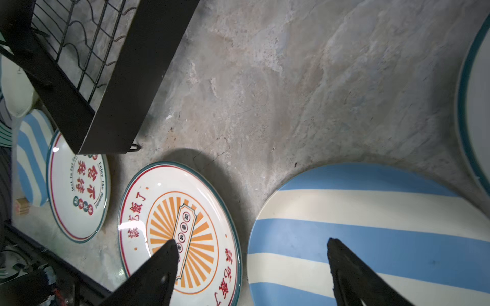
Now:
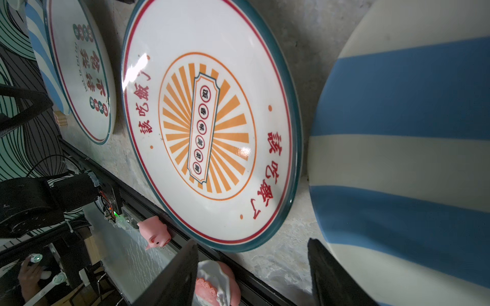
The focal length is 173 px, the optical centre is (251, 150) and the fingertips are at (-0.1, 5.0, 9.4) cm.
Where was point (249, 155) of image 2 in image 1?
[214, 260]
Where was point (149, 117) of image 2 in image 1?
[137, 225]
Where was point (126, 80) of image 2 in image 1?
[126, 200]
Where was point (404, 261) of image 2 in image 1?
out of view
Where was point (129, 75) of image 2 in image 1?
[129, 196]
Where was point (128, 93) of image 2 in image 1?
[125, 208]
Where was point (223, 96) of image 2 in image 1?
[198, 220]
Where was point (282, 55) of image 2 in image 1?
[227, 211]
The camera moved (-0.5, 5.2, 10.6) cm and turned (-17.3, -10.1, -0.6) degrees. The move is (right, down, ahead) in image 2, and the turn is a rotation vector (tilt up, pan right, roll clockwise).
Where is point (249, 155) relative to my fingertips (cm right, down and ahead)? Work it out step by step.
In image 1: (214, 260)
Lens distortion: small, but non-square pixels can throw off triangulation
Depth by eye ≈ 13.2 cm
Right of the camera = (x - centre x) × depth / focal length = (249 - 251) × 13.2 / 173 = -0.2 cm
Down from the camera = (y - centre y) × depth / focal length = (155 - 150) × 13.2 / 173 = 0.4 cm
Offset = (right, down, depth) - fingertips = (-0.2, 0.4, 13.2) - (-0.1, 5.0, 9.4) = (-0.1, -4.6, 3.8) cm
If I closed now, would that point be between the fingertips? no
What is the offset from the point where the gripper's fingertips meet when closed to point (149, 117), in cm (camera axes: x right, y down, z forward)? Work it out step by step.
In image 1: (137, 225)
Lens distortion: small, but non-square pixels can throw off triangulation
Depth by eye ≈ 19.4 cm
Right of the camera ≈ -11.6 cm
Down from the camera ≈ -3.5 cm
Offset = (right, down, depth) - fingertips = (-11.6, -3.5, 19.4) - (-0.1, 5.0, 9.4) = (-11.5, -8.5, 10.0) cm
If I closed now, would that point be between the fingertips? no
